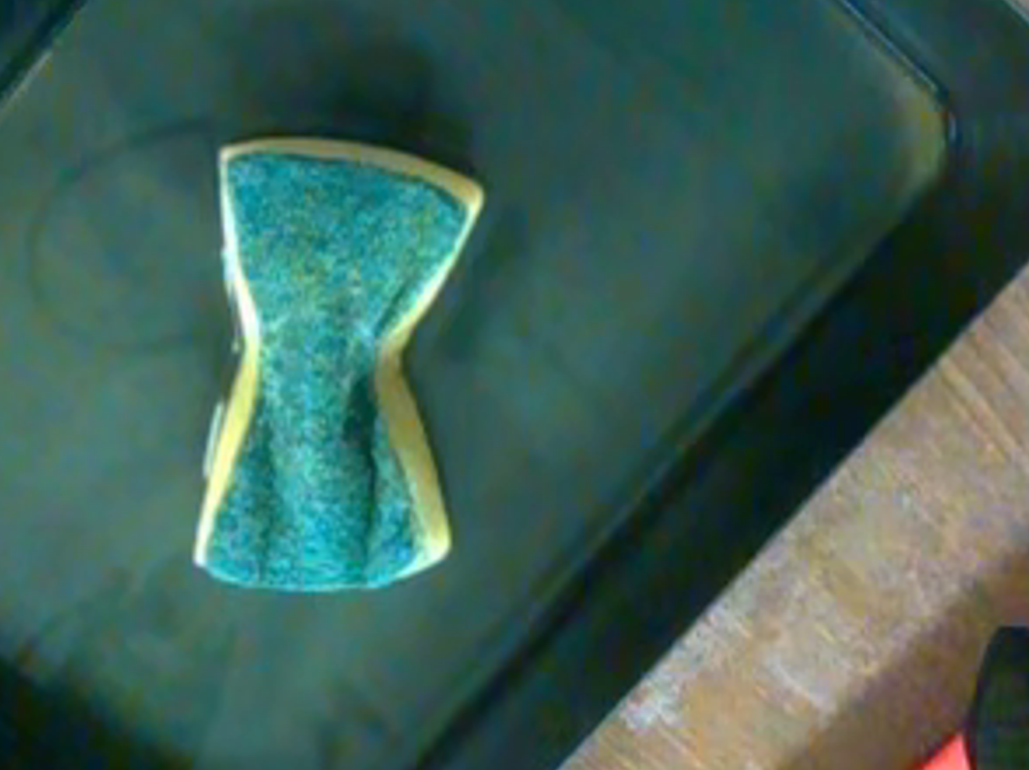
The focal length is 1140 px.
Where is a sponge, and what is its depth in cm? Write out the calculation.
Position in the image: (351, 218)
Edges: (325, 589), (353, 145)
Apparent size = sqrt((353 - 325)**2 + (589 - 145)**2) = 445 px
True size ~ 9.3 cm
Distance from the camera = focal length * true size / apparent size = 1140 * 9.3 / 445 = 23.8 cm
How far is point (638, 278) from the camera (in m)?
0.260
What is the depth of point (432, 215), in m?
0.228
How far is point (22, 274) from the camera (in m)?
0.252
